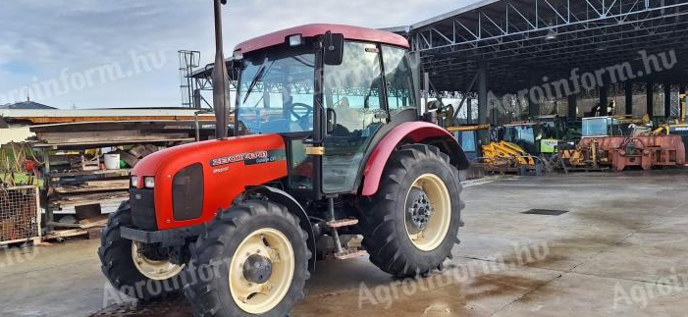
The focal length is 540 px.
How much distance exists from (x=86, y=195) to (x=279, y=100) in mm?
4808

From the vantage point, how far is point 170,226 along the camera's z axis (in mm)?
3619

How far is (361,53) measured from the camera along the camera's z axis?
464 centimetres

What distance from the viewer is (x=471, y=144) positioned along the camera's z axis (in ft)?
69.6

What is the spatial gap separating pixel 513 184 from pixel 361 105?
10.2 metres

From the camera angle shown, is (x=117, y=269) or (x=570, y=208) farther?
(x=570, y=208)

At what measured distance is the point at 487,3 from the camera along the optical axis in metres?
19.1

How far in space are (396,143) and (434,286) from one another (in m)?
1.28

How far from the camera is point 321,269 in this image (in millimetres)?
5388

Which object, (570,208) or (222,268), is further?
(570,208)

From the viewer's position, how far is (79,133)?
777 centimetres

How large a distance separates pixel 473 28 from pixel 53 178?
60.9 ft

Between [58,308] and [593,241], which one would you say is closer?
[58,308]

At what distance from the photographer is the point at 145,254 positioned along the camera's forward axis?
4380 mm

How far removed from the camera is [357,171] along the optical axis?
4494 millimetres

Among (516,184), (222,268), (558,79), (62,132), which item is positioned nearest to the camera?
(222,268)

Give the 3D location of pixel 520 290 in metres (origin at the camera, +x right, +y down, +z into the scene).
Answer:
(1.46, 1.09, 4.50)

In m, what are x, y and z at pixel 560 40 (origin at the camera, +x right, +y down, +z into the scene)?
(8.96, -4.87, 22.58)

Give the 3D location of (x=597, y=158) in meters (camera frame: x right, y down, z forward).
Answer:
(8.29, 0.00, 17.90)

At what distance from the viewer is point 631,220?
769 cm

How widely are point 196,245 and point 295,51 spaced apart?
183 centimetres

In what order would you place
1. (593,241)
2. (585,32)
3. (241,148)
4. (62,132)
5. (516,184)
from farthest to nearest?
(585,32)
(516,184)
(62,132)
(593,241)
(241,148)

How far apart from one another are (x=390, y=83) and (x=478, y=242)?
261 centimetres
